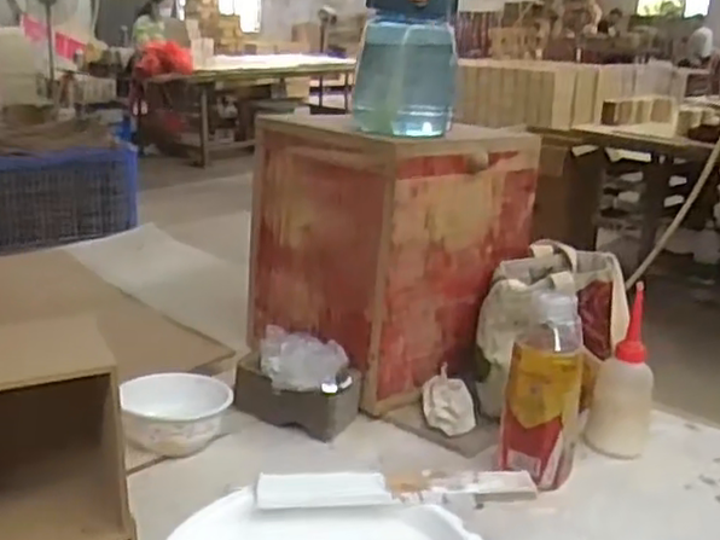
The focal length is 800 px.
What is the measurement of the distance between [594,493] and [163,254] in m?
1.003

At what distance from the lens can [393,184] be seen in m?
0.822

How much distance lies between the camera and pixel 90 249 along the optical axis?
1.520 m

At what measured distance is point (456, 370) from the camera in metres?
0.937

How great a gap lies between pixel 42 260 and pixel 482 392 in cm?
72.2

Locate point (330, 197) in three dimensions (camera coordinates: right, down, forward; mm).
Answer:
(-34, -82, 899)

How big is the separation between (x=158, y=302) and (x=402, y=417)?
2.577 feet

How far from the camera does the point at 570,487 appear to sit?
31.35 inches

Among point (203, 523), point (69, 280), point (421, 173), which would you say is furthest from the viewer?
point (69, 280)

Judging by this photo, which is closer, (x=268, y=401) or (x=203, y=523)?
(x=203, y=523)

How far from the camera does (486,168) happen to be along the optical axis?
90.6 centimetres

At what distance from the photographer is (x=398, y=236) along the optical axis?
84.6cm

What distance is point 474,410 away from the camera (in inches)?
35.11

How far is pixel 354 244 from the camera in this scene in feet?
2.874

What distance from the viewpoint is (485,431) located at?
85.6 centimetres

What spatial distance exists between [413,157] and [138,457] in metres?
0.404

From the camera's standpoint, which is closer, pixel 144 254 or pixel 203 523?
pixel 203 523

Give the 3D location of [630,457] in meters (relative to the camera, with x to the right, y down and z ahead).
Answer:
(0.283, 0.196, 0.848)

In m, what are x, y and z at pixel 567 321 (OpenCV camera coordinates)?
(0.198, 0.049, 0.768)

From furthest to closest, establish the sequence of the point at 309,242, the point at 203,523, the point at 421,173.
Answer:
1. the point at 309,242
2. the point at 421,173
3. the point at 203,523

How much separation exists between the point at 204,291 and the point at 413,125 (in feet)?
2.721

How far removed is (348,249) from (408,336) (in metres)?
0.120
